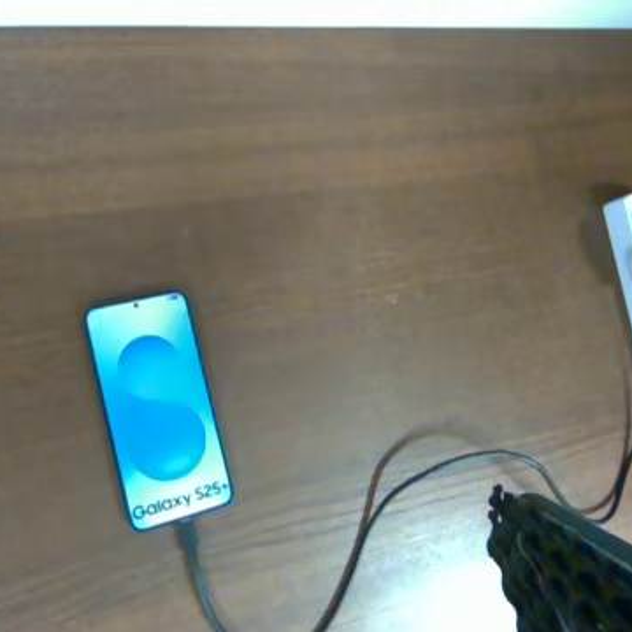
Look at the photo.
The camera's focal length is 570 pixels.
Prompt: How far the fingers are from the phone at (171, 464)?
Response: 318 mm

